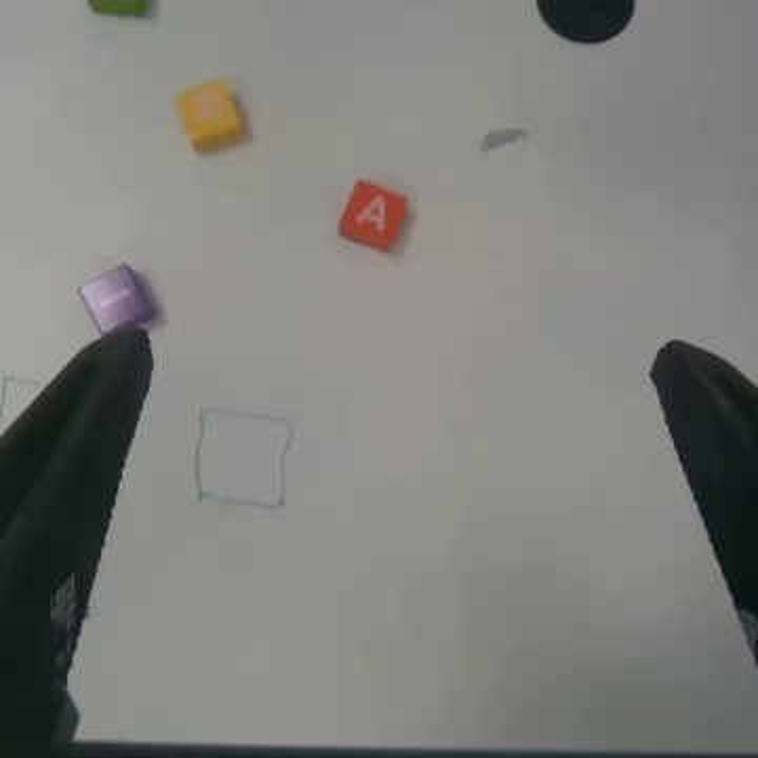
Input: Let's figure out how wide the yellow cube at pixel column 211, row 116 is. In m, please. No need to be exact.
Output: roughly 0.03m
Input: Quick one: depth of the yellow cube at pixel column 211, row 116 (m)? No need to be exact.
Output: roughly 0.38m
